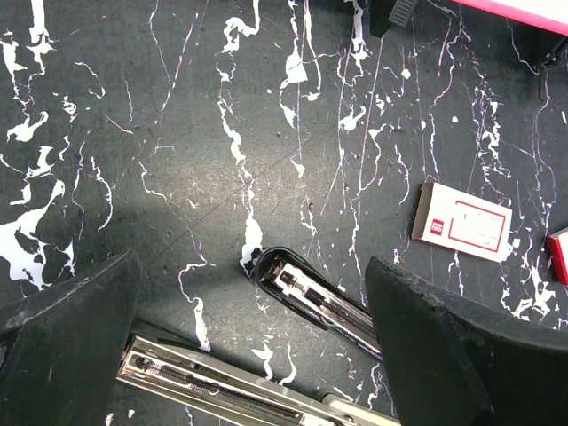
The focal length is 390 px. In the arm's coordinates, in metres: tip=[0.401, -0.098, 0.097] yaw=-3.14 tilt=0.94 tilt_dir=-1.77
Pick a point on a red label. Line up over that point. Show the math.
Red label: at (436, 228)
Spot straight below the gripper: (215, 251)
Error right in the picture: about 0.144 m
Error up in the picture: about 0.013 m
Picture right, in the arm's axes = (cos(yaw), sin(yaw)) = (cos(-3.14), sin(-3.14)) = (-1.000, -0.002)
Picture up, in the arm's axes = (-sin(yaw), cos(yaw)) = (0.002, -1.000)
Move = error right * picture right + error up * picture up = 0.144 * (-1.000, -0.002) + 0.013 * (0.002, -1.000) = (-0.144, -0.013) m
Target = tip + move = (0.401, -0.098) + (-0.144, -0.013) = (0.257, -0.111) m
Length of the move = sqrt((-0.144)^2 + (-0.013)^2) = 0.145 m
Lined up already (within 0.02 m)? 0.145 >= 0.02, so no
